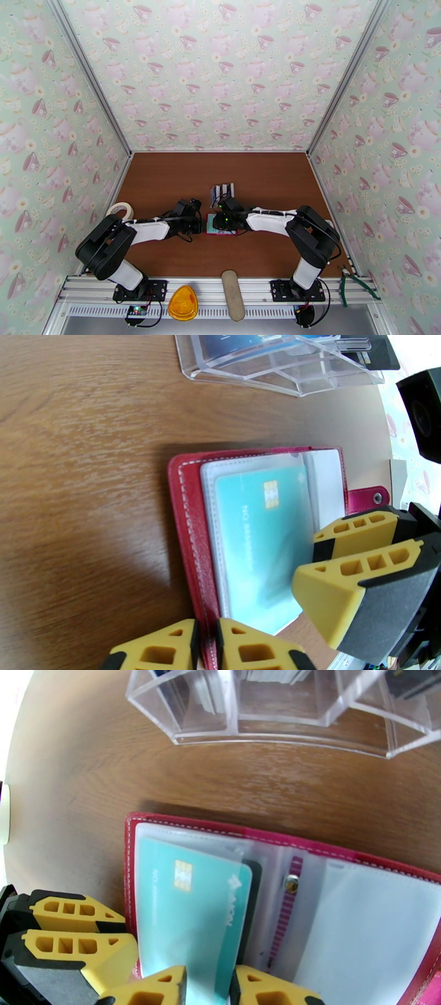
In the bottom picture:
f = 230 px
Prompt: Is the teal credit card @ (187, 911) leftwards compared to the claw?
Response: Yes.

Prompt: Approach-axis distance from fingertips to the teal credit card @ (187, 911), please. Measure in centimetres.
Response: 1.2

